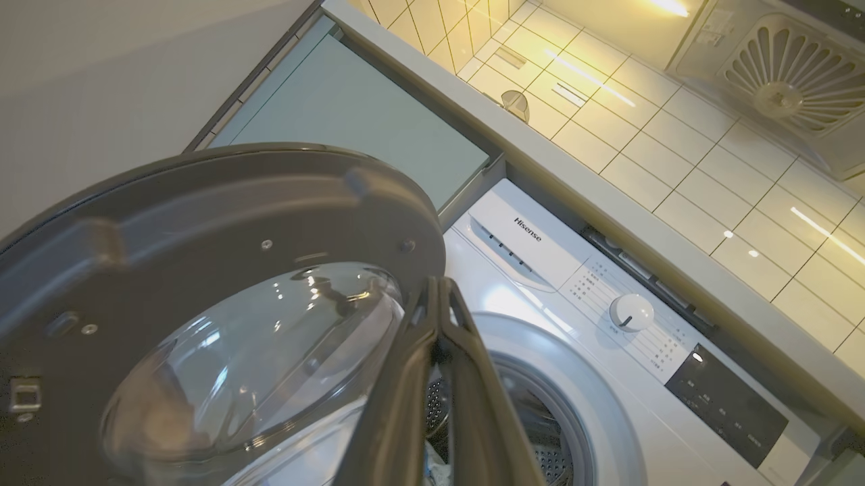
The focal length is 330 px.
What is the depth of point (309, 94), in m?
0.70
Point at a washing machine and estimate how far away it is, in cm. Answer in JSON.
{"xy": [671, 420], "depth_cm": 42.6}
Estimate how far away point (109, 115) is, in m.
0.65
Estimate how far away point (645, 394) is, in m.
0.44
